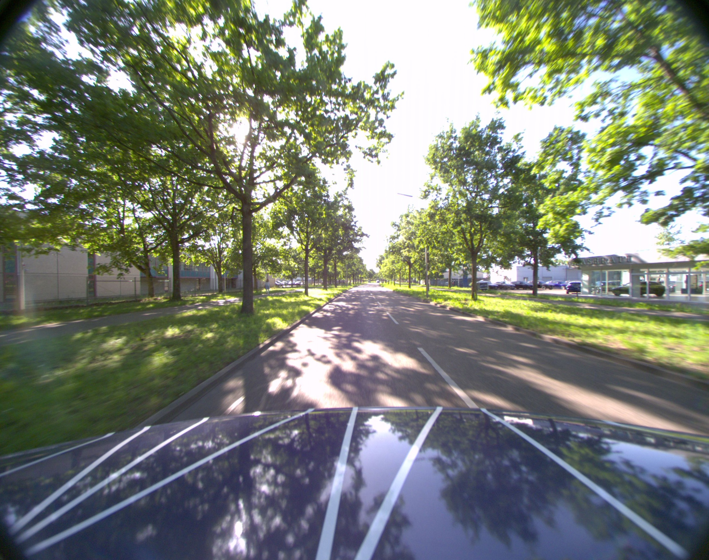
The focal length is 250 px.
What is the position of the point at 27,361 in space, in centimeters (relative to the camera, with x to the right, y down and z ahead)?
(-654, 156, 497)

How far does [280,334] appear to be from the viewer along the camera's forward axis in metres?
7.63

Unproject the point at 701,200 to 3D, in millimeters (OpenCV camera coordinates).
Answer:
(9208, -2184, 6638)

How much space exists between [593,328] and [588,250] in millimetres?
16297

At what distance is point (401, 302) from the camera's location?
18.9 metres

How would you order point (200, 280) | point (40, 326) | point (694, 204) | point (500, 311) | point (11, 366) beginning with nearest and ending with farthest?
point (11, 366) → point (694, 204) → point (40, 326) → point (500, 311) → point (200, 280)

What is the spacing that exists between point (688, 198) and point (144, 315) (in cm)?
1949

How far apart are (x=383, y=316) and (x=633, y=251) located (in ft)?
121

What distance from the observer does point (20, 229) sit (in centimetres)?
1149

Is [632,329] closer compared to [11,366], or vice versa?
[11,366]

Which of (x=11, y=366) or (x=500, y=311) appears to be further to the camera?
(x=500, y=311)

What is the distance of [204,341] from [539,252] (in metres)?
24.2

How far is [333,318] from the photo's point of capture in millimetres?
11217

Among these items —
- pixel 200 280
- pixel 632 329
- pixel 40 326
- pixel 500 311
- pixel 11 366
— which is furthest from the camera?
pixel 200 280

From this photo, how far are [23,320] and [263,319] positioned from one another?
367 inches

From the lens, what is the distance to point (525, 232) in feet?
63.0

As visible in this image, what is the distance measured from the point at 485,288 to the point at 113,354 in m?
41.7

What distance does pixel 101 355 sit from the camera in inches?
215

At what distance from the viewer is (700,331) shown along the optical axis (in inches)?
265

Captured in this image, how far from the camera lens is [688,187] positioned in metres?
6.56

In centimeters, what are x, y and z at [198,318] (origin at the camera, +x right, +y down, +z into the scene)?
(-645, 147, 1019)

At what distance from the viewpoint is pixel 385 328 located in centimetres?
854

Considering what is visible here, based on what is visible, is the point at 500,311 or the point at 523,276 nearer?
the point at 500,311
